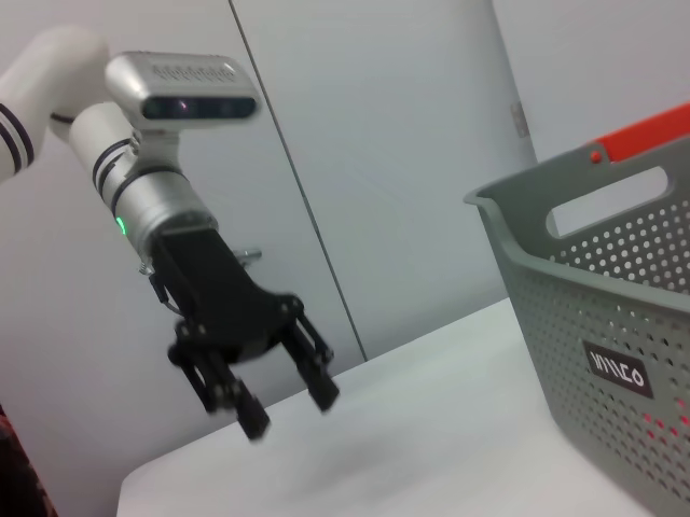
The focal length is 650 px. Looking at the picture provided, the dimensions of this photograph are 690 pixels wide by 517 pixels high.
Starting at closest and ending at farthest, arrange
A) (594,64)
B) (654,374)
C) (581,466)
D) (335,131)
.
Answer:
(654,374) < (581,466) < (594,64) < (335,131)

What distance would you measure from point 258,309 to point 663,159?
0.341 m

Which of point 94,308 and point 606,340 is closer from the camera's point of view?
point 606,340

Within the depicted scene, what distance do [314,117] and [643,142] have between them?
1.280 ft

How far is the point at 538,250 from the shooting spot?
0.521 metres

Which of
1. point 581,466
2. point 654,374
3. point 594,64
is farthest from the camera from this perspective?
point 594,64

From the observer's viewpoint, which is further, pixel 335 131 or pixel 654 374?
pixel 335 131

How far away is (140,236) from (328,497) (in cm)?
26.2

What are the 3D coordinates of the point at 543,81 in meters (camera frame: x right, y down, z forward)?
(0.216, -0.201, 0.735)

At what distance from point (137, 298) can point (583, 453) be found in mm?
524

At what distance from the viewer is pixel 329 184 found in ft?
2.643

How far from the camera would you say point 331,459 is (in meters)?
0.599

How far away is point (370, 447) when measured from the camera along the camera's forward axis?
59.5 cm

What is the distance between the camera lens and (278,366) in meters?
0.832

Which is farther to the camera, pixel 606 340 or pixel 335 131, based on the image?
pixel 335 131

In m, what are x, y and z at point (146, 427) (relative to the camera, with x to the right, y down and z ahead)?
(-0.248, 0.202, 0.797)

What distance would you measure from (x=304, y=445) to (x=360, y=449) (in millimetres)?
74

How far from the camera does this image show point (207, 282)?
0.427 metres

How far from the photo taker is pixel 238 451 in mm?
689

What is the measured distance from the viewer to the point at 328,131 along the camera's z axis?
79.2cm

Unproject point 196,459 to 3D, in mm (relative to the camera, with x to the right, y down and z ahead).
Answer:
(-168, 216, 715)

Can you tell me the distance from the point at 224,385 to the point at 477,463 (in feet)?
0.723

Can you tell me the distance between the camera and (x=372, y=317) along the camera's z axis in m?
0.852
